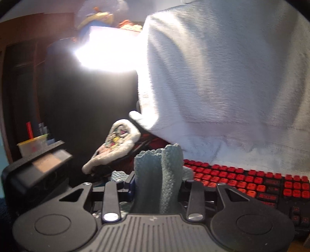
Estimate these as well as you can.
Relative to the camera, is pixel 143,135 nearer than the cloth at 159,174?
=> nope
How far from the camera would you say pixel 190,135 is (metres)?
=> 0.364 metres
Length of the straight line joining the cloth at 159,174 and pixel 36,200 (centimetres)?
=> 11.4 centimetres
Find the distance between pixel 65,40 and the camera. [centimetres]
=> 32.2 centimetres
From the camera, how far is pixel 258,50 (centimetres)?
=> 17.4 centimetres
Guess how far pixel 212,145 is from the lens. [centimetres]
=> 33.4 centimetres
